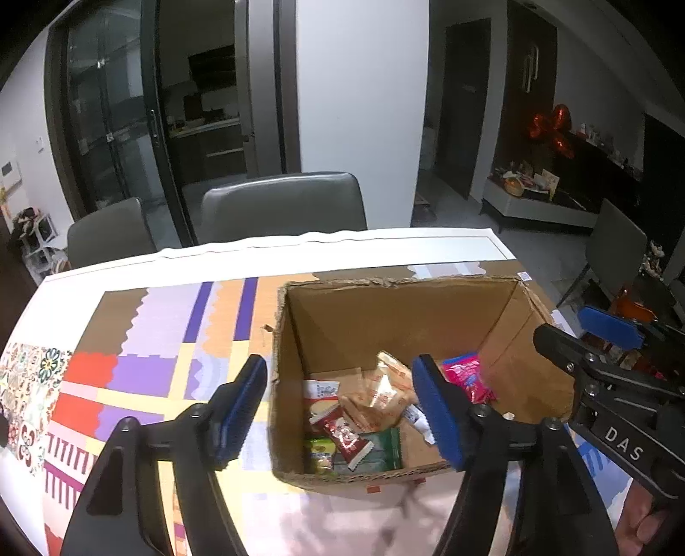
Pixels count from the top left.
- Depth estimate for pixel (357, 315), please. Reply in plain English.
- Pixel (357, 315) is at a depth of 23.7 centimeters.
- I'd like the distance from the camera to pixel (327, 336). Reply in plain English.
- The estimated depth of pixel (327, 336) from the camera is 25.6 centimeters.
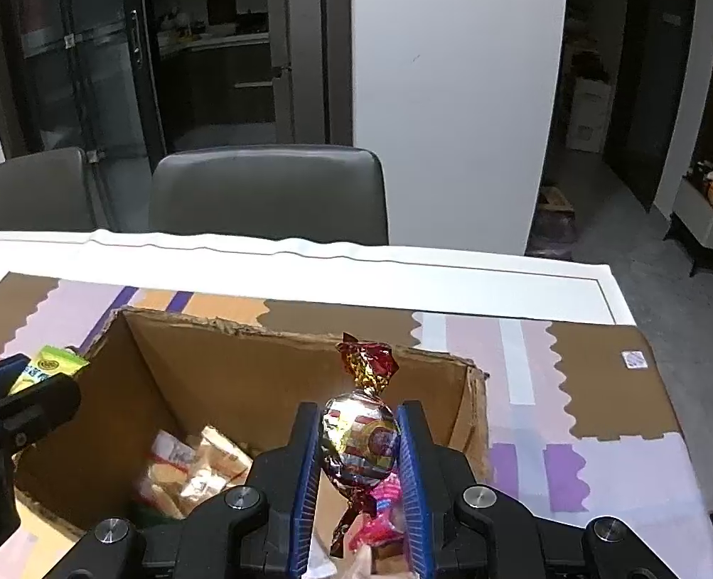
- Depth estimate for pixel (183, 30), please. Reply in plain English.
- Pixel (183, 30) is at a depth of 305.7 centimeters.
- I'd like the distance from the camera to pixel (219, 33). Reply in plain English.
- The estimated depth of pixel (219, 33) from the camera is 302.7 centimeters.
